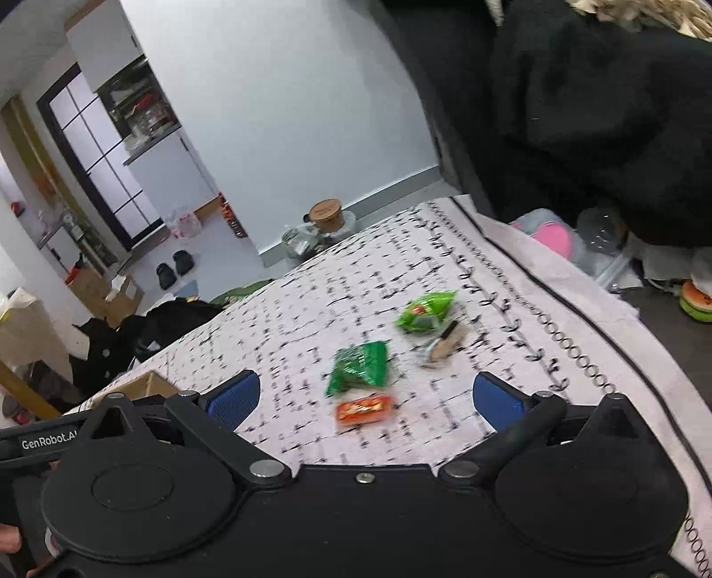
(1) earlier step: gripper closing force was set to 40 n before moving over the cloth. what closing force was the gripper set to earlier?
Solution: it was set to 40 n
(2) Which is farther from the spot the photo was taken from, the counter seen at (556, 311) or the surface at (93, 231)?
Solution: The surface at (93, 231)
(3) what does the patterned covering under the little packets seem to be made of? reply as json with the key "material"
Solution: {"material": "fabric"}
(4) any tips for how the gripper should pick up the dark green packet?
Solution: close the jaws gently around its middle so the wrapper doesn't tear and what's inside doesn't get crushed.
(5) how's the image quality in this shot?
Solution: it's fairly soft and a bit blurry, though the main things are still easy to make out.
